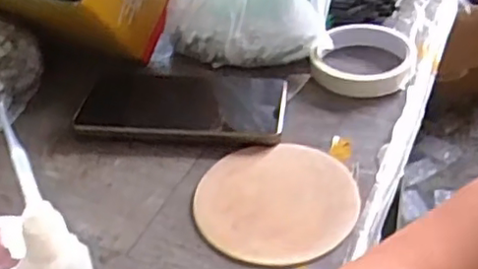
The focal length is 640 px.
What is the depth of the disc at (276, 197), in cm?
43.2
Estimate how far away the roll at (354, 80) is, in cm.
55.5
